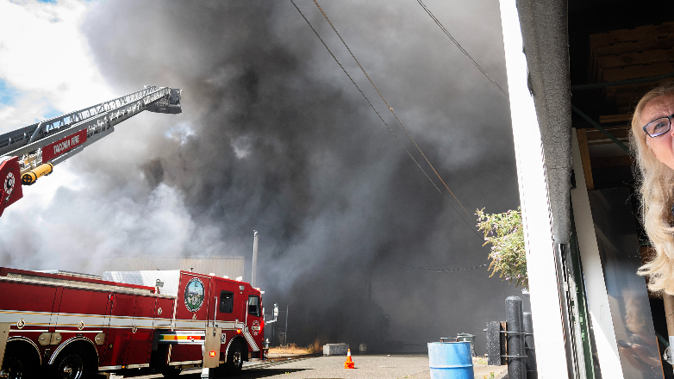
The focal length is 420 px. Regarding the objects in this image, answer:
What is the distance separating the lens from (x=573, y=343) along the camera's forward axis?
3027mm

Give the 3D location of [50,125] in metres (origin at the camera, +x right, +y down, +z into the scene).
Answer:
(-9.76, -2.18, 14.52)

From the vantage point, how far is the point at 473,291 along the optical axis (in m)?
51.1

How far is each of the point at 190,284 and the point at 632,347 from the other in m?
9.28

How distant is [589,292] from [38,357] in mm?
8285

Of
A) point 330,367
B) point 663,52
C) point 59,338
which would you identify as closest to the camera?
point 663,52

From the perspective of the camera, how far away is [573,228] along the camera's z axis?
373 centimetres

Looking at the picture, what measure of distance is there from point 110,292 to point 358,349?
1139 inches

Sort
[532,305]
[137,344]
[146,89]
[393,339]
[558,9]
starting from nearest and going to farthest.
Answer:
[558,9], [532,305], [137,344], [146,89], [393,339]

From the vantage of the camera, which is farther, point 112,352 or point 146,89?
point 146,89

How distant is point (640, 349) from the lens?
3.68 metres

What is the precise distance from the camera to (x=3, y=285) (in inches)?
269

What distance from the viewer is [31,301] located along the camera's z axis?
23.6ft

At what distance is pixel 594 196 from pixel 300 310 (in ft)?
120

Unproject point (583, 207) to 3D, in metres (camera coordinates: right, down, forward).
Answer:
(2.28, 0.17, 3.86)

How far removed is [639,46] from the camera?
3.50 meters

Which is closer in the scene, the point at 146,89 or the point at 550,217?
the point at 550,217

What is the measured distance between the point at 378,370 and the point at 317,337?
20.0 metres

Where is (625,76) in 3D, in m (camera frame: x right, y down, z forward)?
(2.45, -0.96, 3.56)

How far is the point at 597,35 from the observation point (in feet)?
12.0

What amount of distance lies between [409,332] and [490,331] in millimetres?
48032

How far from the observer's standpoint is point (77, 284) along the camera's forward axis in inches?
317

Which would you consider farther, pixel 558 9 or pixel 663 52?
pixel 663 52
